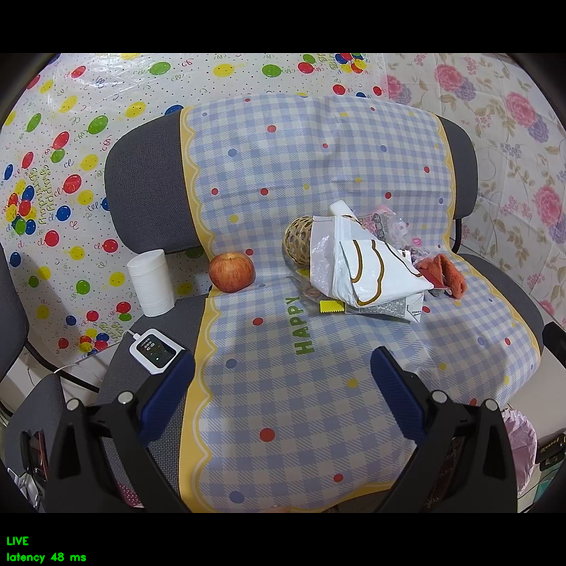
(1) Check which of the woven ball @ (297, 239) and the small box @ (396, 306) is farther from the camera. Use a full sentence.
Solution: When the woven ball @ (297, 239) and the small box @ (396, 306) are compared by camera distance, the farther is the woven ball.
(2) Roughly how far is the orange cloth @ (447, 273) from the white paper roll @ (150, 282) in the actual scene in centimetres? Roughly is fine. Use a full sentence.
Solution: In the real scene, the orange cloth @ (447, 273) and the white paper roll @ (150, 282) are separated by 51 centimetres, point to point.
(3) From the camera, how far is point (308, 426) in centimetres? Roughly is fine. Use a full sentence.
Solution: The picture puts point (308, 426) at a depth of 19 centimetres.
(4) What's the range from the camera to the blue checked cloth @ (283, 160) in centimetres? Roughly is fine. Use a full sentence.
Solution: Seen from the camera, the blue checked cloth @ (283, 160) lies at a depth of 31 centimetres.
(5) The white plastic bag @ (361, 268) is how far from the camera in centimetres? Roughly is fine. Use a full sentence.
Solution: Relative to the camera, the white plastic bag @ (361, 268) sits at a depth of 21 centimetres.
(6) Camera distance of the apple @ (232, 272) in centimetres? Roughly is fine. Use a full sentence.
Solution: Judging by eye, the apple @ (232, 272) is 36 centimetres from the camera.
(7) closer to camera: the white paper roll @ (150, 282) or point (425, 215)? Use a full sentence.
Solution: Of the white paper roll @ (150, 282) and point (425, 215), the camera is closer to the white paper roll @ (150, 282).
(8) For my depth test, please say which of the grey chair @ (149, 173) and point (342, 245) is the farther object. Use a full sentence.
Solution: Of the grey chair @ (149, 173) and point (342, 245), the one with the larger depth is the grey chair @ (149, 173).
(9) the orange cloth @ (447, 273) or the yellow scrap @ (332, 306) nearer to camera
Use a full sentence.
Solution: Between the orange cloth @ (447, 273) and the yellow scrap @ (332, 306), the one closer to the camera is the yellow scrap.
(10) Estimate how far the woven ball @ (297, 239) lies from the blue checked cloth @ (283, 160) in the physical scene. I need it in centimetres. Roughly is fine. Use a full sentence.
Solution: The actual distance between the blue checked cloth @ (283, 160) and the woven ball @ (297, 239) is close to 14 centimetres.
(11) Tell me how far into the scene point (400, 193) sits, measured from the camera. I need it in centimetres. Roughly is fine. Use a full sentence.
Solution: In this image, the depth of point (400, 193) is roughly 37 centimetres.
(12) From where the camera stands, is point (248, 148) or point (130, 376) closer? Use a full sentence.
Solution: Comparing point (248, 148) with point (130, 376), the nearer to the camera is point (130, 376).
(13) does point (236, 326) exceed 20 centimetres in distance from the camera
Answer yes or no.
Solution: Yes
